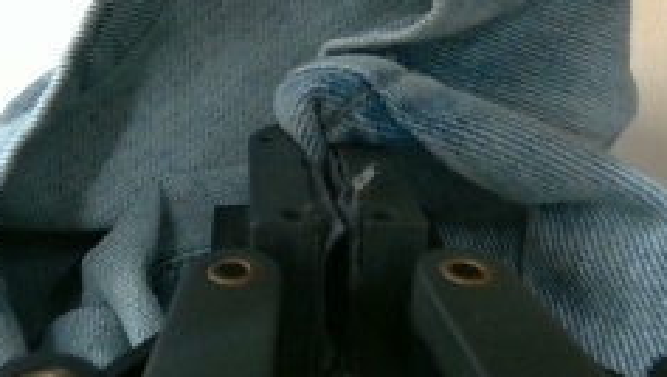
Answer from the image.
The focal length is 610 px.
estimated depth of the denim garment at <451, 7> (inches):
3.6
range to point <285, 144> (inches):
3.8
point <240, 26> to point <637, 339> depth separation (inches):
1.0
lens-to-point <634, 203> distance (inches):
3.6
